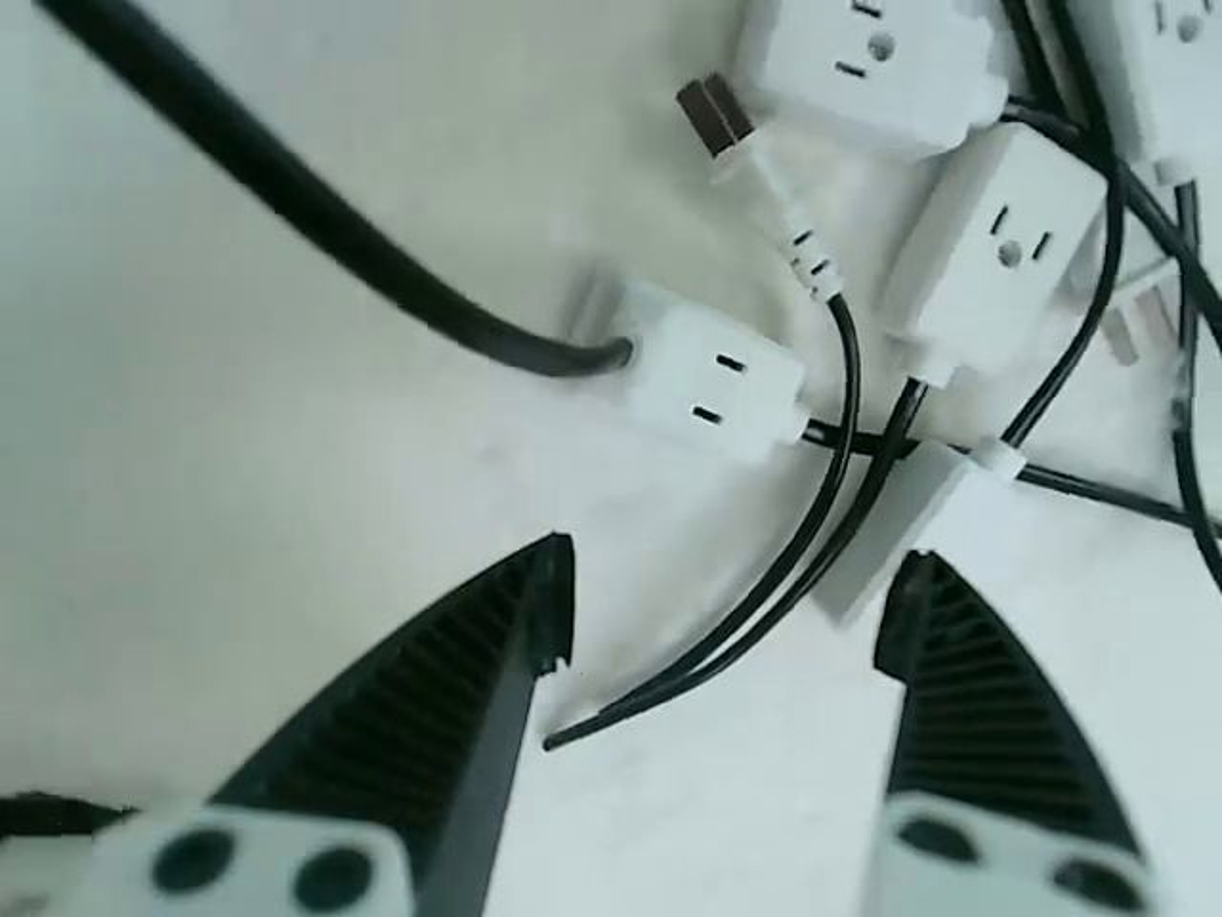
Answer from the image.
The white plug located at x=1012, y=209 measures 3.4 centimeters across.
